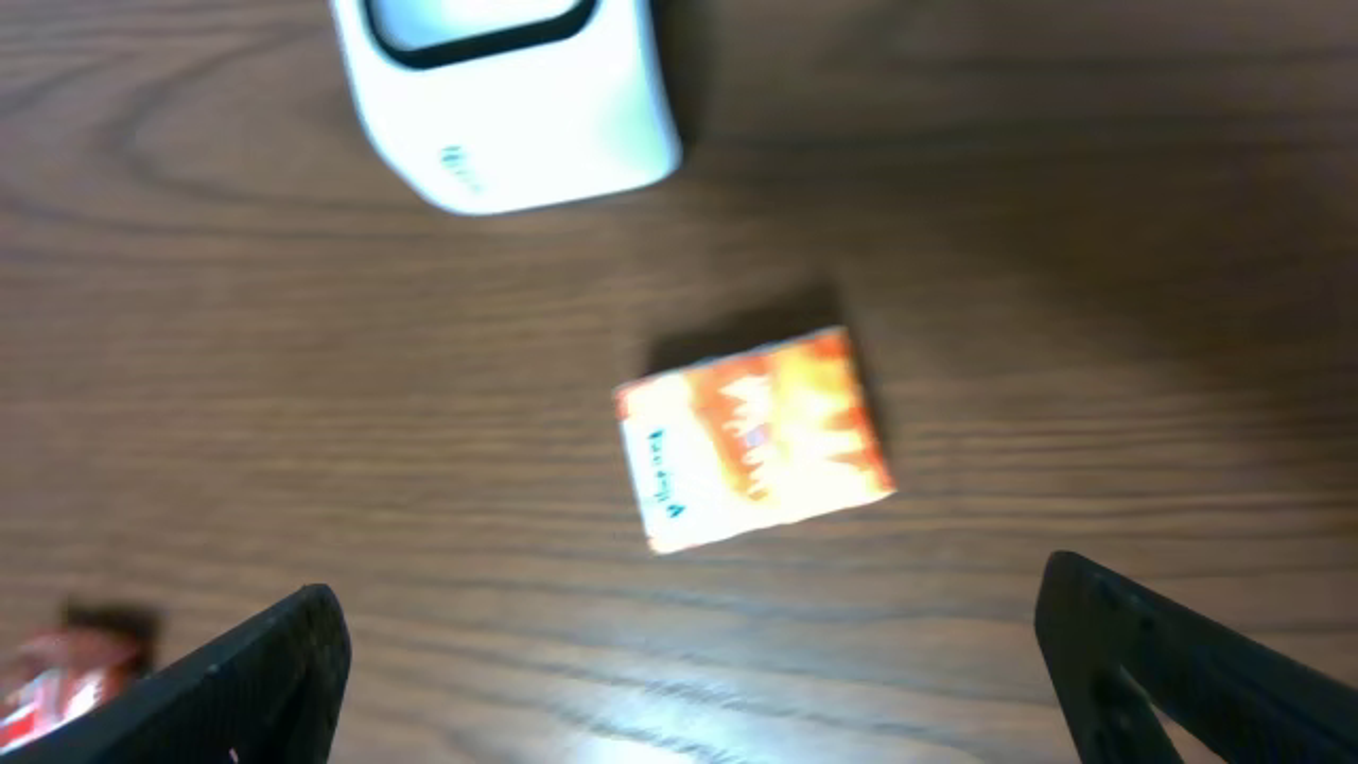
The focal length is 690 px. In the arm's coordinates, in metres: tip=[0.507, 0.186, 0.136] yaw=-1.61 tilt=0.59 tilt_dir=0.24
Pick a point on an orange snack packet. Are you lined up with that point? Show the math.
Orange snack packet: at (747, 427)
Spot straight below the gripper: (749, 537)
Gap right in the picture ~ 0.003 m
Gap up in the picture ~ 0.035 m
Picture right, in the arm's axes = (cos(yaw), sin(yaw)) = (cos(-1.61), sin(-1.61)) = (-0.039, -0.999)
Picture up, in the arm's axes = (-sin(yaw), cos(yaw)) = (0.999, -0.039)
Move = gap right * picture right + gap up * picture up = 0.003 * (-0.039, -0.999) + 0.035 * (0.999, -0.039) = (0.035, -0.004) m
New position = tip + move = (0.507, 0.186) + (0.035, -0.004) = (0.542, 0.182) m
Length of the move = sqrt(0.035**2 + (-0.004)**2) = 0.035 m
Lined up (within 0.02 m)? 0.035 >= 0.02, so no
